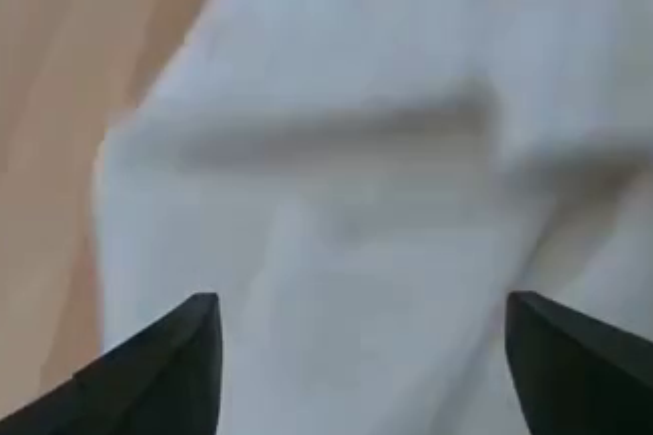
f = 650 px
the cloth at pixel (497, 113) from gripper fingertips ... 14 cm
